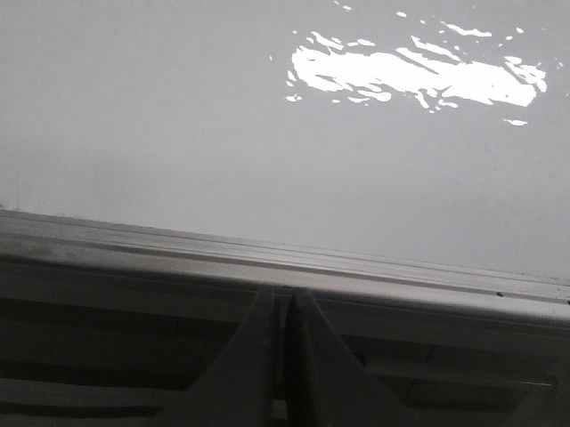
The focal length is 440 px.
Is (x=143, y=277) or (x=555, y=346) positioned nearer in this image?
(x=143, y=277)

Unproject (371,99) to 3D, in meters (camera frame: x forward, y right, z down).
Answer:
(0.206, 0.040, -0.045)

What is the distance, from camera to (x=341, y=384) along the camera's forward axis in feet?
0.237

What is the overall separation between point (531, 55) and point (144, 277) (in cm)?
20.6

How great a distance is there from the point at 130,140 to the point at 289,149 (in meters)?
0.070

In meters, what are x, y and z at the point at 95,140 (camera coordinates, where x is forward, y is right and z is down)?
(0.191, -0.082, -0.024)

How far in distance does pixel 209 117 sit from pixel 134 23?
55 millimetres

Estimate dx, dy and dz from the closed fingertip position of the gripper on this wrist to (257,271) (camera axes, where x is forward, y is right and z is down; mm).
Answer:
(62, -11, -2)

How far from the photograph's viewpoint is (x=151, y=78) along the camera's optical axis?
19.7 cm

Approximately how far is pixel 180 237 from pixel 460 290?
12.1 centimetres

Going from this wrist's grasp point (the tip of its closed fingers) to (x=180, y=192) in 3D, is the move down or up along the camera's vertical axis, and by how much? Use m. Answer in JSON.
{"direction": "up", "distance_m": 0.034}

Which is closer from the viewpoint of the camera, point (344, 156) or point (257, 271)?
point (257, 271)

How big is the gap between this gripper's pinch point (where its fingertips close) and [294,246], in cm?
7.5

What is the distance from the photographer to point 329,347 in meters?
0.084

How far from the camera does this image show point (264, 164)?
7.74 inches

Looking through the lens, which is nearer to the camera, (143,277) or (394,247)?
(143,277)

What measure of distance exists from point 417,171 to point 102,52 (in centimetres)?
15.1

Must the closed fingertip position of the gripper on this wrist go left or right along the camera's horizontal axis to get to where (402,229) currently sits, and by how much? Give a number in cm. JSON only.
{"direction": "right", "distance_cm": 5.3}

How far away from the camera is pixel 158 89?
0.197 m

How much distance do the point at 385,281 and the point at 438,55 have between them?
0.111 metres

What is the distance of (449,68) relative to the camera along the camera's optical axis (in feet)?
0.693

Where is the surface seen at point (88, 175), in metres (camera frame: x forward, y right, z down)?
(0.189, -0.084, -0.009)

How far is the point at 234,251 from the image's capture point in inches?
7.11

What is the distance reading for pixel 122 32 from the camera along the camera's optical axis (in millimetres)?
199

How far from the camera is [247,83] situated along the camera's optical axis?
201mm
